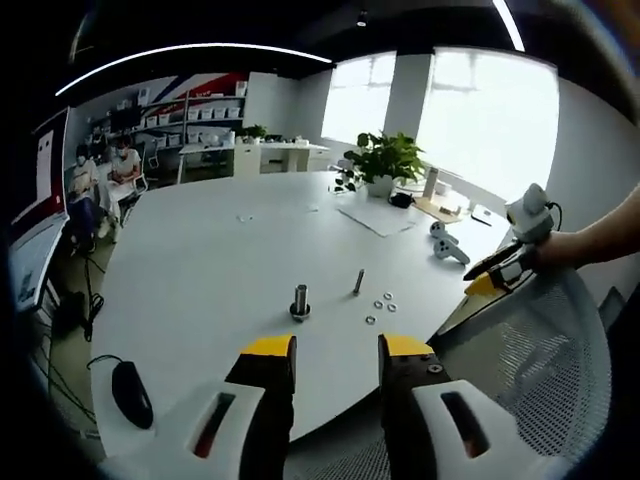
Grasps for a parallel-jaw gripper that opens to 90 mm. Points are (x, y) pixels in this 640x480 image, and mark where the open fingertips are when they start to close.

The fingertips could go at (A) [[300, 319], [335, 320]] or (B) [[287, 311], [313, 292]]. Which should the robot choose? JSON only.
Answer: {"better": "B", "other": "misses"}

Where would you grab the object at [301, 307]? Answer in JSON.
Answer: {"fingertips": [[284, 300], [316, 301]]}

